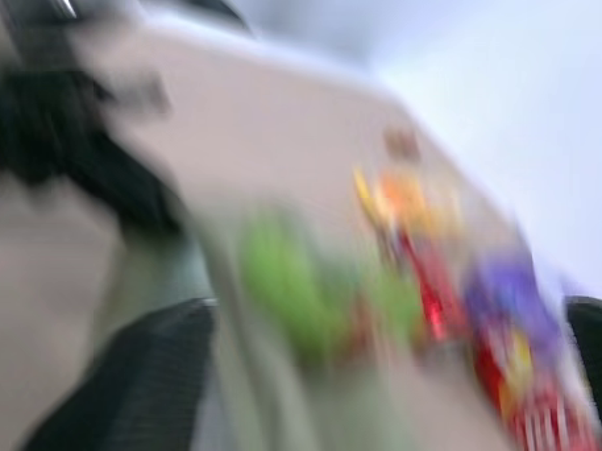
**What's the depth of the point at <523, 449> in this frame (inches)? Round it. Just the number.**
15

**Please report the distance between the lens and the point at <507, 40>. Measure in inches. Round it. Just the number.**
29

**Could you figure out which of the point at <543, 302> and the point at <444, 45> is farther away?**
point at <444, 45>

